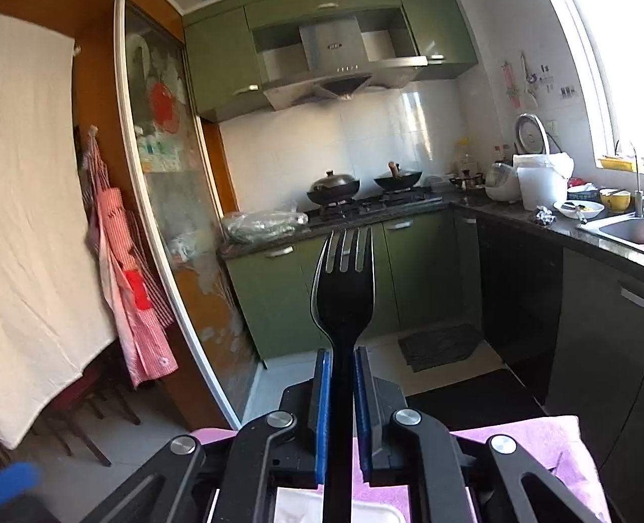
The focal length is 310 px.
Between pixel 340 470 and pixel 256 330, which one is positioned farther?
pixel 256 330

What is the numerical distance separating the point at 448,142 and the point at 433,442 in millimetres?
2314

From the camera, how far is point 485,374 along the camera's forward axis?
1.294 meters

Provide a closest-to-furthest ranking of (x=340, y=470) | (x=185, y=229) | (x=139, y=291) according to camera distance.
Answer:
(x=340, y=470) → (x=139, y=291) → (x=185, y=229)

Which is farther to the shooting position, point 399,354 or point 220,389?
point 399,354

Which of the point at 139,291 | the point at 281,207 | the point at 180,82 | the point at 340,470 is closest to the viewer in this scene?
the point at 340,470

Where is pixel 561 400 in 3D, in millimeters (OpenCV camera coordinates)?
(850, 477, 770)

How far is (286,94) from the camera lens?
1659 mm

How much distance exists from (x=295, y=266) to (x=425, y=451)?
162.3 centimetres

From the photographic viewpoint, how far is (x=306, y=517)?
155 mm

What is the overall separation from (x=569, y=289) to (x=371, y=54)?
77.16 inches

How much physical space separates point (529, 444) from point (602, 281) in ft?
1.884

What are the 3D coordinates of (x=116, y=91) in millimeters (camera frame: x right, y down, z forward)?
(-799, -677, 871)

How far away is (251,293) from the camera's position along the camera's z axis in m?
1.720

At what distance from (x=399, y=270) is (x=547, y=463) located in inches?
57.91

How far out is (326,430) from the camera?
7.8cm

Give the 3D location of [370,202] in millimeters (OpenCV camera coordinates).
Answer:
(289, -359, 1844)

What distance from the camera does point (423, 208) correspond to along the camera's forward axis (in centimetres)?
157.8

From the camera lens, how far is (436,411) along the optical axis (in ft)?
3.908

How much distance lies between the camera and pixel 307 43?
155.1 centimetres

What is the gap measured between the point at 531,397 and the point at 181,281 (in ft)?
5.200

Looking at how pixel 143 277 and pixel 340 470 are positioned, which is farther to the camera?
pixel 143 277

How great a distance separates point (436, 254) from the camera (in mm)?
1646
